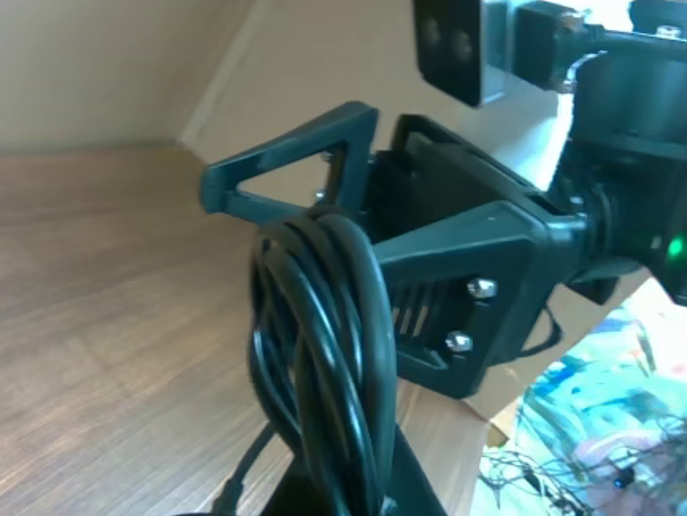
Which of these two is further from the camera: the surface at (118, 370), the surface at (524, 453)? surface at (524, 453)
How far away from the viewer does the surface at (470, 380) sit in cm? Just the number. 16.6
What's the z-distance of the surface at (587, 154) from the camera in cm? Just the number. 22.5
